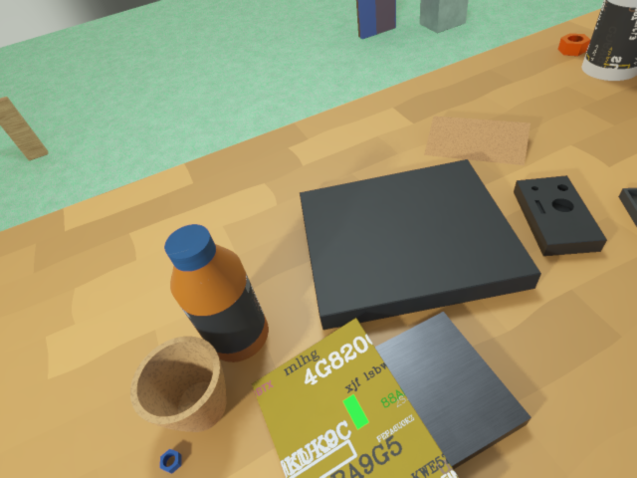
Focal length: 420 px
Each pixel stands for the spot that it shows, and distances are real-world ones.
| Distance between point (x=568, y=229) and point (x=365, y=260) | 7 inches |
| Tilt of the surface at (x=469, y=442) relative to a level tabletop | 0° |
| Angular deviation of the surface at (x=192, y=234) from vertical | 90° |
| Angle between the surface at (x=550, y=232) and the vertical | 90° |
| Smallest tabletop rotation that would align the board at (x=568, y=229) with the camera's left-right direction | 90° |
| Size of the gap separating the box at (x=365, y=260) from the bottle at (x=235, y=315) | 2 inches |
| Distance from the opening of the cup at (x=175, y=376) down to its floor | 2 inches |
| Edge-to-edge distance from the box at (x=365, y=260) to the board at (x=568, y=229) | 1 inch |
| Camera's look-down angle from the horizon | 47° |
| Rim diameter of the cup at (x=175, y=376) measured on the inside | 2 inches |
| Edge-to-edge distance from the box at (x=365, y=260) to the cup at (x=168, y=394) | 3 inches |
